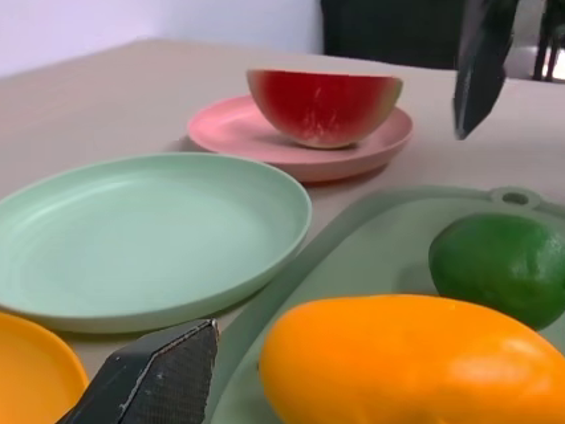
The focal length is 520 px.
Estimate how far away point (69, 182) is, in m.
0.362
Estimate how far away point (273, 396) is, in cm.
17.0
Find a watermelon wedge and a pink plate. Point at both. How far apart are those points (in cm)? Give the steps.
Watermelon wedge: at (324, 110), depth ~ 38.4 cm
Pink plate: at (232, 126), depth ~ 48.0 cm
Offset across the image ~ 9.1 cm
Depth offset = 48.0 - 38.4 = 9.6 cm
Total distance = sqrt(offset across the image**2 + depth offset**2) = sqrt(9.1**2 + 9.6**2) = 13.2 cm
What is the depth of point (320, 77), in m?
0.369
